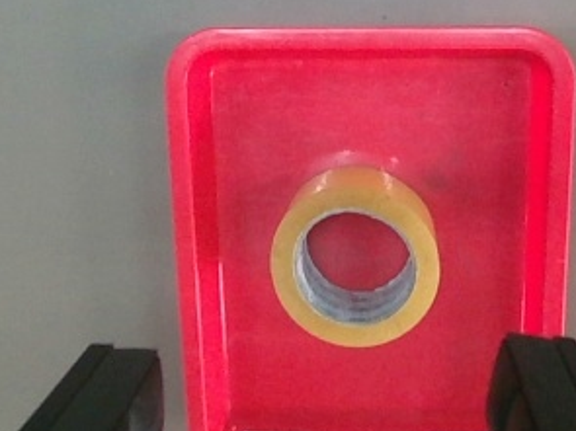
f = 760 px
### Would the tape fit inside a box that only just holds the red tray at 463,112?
Yes.

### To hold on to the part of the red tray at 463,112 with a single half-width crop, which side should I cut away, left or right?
Left.

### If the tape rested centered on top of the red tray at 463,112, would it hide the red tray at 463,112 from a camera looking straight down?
No.

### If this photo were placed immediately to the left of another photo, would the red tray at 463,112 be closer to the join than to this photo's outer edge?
Yes.

